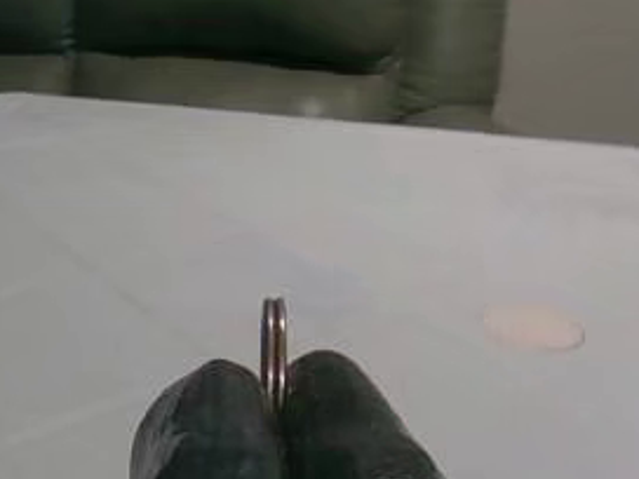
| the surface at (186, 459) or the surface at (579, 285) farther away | The surface at (579, 285) |
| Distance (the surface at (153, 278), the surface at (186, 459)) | 39.6 cm |
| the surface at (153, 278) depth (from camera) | 45.9 cm |
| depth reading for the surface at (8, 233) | 49.2 cm |
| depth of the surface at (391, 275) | 49.7 cm |
